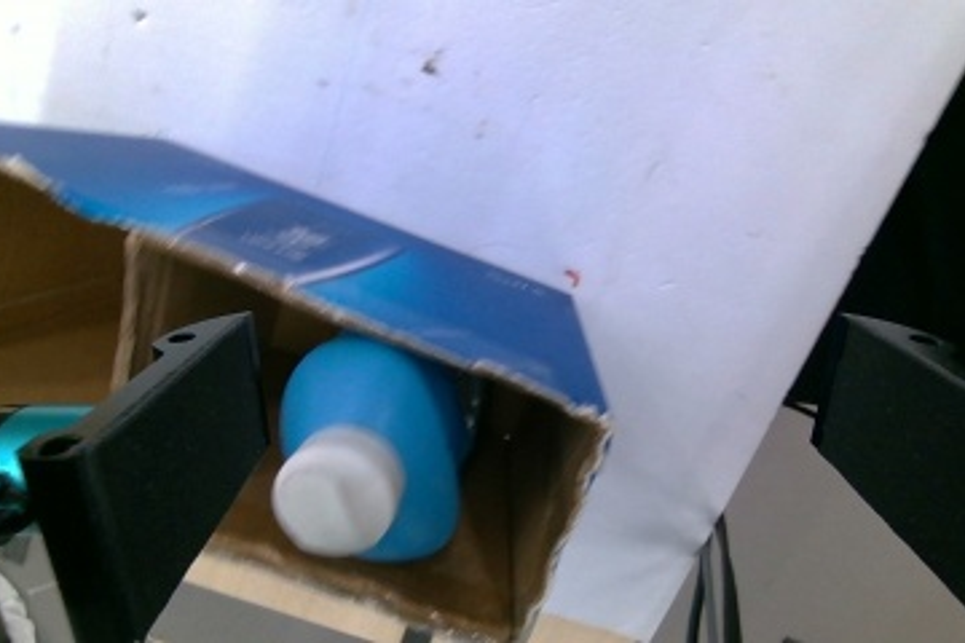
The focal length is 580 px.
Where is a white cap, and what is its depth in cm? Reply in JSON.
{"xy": [339, 488], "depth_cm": 14.5}
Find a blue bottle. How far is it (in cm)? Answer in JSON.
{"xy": [376, 443], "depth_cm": 16.0}
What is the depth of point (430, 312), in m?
0.199
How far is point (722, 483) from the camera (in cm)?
36.2
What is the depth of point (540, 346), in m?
0.211
